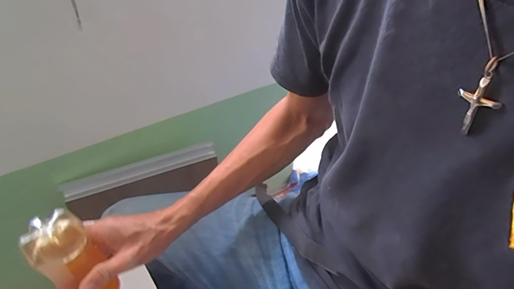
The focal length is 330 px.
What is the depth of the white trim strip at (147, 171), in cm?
74.9
